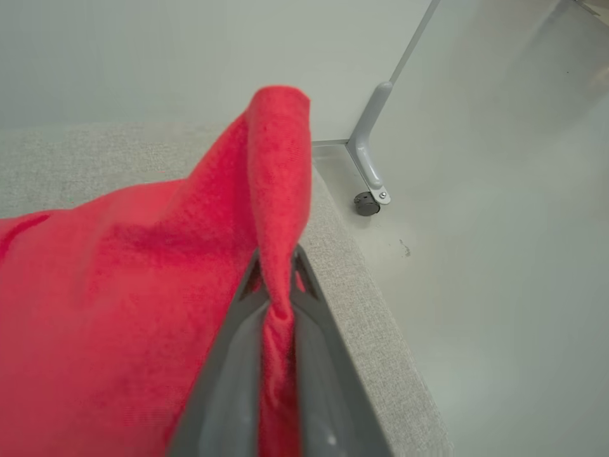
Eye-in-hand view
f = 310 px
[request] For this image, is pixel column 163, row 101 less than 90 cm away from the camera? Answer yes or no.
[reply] Yes
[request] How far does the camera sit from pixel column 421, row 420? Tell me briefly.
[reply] Looks like 22.1 cm.
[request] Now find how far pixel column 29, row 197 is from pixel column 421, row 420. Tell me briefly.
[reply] Close to 32.5 cm.
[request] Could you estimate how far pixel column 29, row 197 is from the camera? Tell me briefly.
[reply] About 20.8 cm.
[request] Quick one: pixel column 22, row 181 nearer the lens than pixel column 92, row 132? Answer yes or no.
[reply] Yes
